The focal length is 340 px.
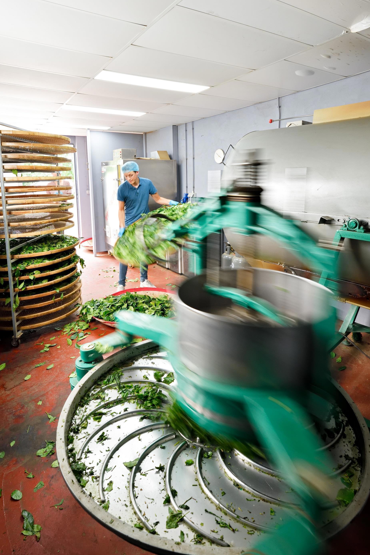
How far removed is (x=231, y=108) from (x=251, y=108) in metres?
0.38

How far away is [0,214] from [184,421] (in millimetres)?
3861

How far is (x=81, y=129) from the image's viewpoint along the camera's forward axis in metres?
9.10

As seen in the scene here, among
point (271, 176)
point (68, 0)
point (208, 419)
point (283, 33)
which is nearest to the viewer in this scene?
point (208, 419)

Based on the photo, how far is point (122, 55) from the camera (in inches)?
142

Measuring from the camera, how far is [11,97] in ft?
18.0

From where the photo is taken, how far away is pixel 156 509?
3.82ft

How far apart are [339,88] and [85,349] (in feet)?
14.8

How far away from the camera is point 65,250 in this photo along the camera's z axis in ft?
14.3

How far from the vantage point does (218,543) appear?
1058 mm

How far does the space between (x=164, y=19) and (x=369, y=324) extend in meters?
4.17

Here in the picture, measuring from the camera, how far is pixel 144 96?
17.2 ft

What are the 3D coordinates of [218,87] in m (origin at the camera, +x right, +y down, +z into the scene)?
(0.45, -2.60, 4.72)

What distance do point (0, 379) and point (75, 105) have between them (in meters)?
4.76

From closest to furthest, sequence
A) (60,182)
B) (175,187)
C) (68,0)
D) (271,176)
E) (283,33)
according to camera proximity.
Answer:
(68,0) < (283,33) < (271,176) < (175,187) < (60,182)

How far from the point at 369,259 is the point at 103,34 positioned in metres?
3.16

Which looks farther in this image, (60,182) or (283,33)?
(60,182)

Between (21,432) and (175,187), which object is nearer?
(21,432)

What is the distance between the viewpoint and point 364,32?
298 cm

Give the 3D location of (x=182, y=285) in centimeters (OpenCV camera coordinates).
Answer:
(-1, 3, 115)

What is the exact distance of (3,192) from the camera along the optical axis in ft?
11.7

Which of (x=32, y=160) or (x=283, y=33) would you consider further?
(x=32, y=160)

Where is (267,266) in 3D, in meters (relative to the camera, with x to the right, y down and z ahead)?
(1.03, -0.13, 4.31)
